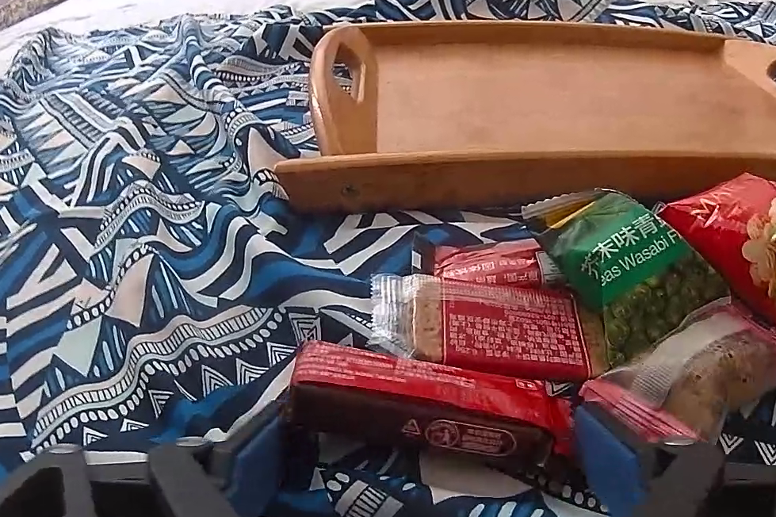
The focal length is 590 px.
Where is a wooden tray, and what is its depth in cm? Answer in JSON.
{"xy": [457, 111], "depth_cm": 32.7}
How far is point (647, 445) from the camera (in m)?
0.100
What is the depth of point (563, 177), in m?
0.249
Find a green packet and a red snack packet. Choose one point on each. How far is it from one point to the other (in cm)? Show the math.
Green packet: pixel (629, 265), depth ≈ 17.5 cm
Red snack packet: pixel (373, 397), depth ≈ 13.3 cm
Gap across the image ≈ 7.9 cm
Depth gap = 17.5 - 13.3 = 4.2 cm
Straight-line distance = sqrt(gap across the image^2 + depth gap^2) = sqrt(7.9^2 + 4.2^2) = 8.9 cm
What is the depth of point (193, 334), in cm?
17.6
